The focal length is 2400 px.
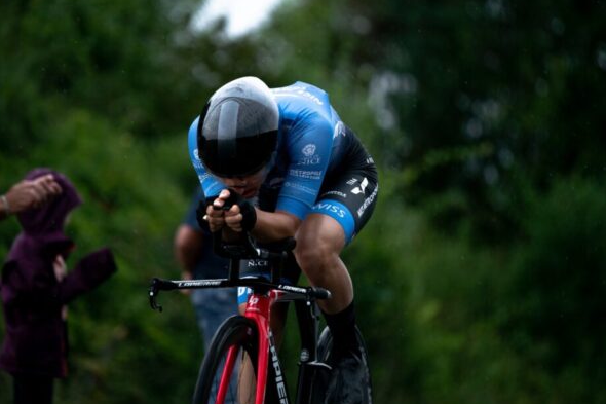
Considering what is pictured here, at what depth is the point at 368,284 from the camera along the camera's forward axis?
2504cm

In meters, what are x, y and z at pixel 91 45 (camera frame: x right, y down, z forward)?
(-2.52, -1.86, 28.64)

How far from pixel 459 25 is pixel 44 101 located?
32.6 metres

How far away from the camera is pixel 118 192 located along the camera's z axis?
25.2 m

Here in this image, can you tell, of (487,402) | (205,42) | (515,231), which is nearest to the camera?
(487,402)

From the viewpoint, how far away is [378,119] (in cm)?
3611

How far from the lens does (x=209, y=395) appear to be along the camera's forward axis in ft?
32.7

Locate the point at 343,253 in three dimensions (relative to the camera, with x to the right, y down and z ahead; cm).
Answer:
(41, 52, 2411)

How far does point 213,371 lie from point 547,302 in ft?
96.7

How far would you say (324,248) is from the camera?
463 inches

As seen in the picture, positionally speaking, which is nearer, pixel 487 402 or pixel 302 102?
pixel 302 102

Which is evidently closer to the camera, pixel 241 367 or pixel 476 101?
pixel 241 367

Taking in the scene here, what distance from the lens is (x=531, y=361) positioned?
37.3 metres

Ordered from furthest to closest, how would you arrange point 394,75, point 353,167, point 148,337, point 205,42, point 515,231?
point 394,75 → point 515,231 → point 205,42 → point 148,337 → point 353,167

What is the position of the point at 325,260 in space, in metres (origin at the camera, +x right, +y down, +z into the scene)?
(0.11, 0.29, 11.82)

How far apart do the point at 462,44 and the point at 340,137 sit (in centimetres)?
4400

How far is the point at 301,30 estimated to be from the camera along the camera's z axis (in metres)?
51.7

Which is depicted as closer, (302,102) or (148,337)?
(302,102)

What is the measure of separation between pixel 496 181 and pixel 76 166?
98.6ft

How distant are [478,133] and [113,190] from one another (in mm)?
31832

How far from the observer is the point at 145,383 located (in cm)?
2091

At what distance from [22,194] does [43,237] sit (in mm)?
669

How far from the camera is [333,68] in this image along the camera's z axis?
4358 centimetres
